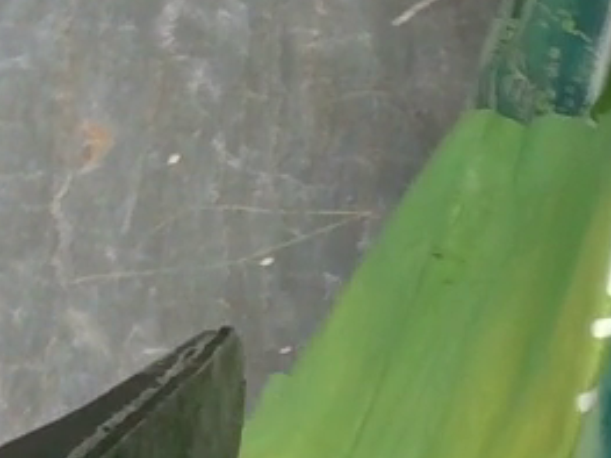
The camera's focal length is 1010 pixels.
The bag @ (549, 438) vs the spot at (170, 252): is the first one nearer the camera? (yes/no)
yes
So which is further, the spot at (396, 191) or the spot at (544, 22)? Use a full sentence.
Checking the spot at (396, 191) against the spot at (544, 22), the farther from the camera turns out to be the spot at (396, 191).
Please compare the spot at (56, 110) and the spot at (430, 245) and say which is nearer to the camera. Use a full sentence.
Of the spot at (56, 110) and the spot at (430, 245), the camera is closer to the spot at (430, 245).
